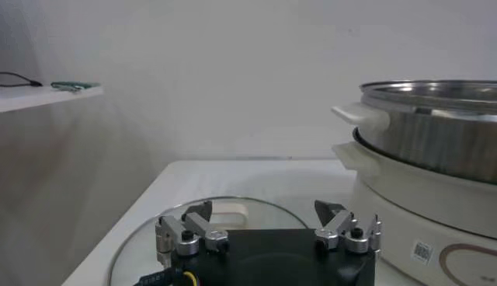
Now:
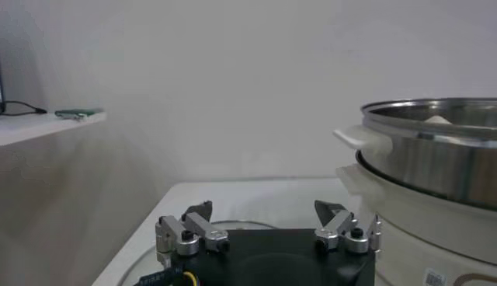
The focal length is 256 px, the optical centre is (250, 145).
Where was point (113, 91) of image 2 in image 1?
[110, 65]
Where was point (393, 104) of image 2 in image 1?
[392, 85]
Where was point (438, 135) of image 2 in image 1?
[436, 110]
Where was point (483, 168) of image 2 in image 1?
[477, 142]
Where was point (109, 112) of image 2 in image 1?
[105, 86]
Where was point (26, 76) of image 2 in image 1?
[19, 46]
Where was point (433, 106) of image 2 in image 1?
[432, 87]
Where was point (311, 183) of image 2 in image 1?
[307, 163]
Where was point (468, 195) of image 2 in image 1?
[461, 168]
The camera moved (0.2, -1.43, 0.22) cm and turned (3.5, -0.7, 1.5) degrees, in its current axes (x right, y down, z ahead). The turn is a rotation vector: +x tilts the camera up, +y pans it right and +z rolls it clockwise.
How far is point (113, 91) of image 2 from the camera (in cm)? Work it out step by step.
In image 1: (110, 65)
Lens distortion: small
Without the rotation = (110, 65) rotated by (-3.5, 0.7, -1.5) degrees = (114, 86)
Disparity in y = 86 - 91 = -5 px, too small to triangulate
Depth ≈ 66.2 cm
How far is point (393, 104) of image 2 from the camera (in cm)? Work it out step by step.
In image 1: (392, 85)
Lens distortion: small
Without the rotation = (392, 85) rotated by (-3.5, 0.7, -1.5) degrees = (393, 97)
Disparity in y = 97 - 104 = -7 px, too small to triangulate
Depth ≈ 42.7 cm
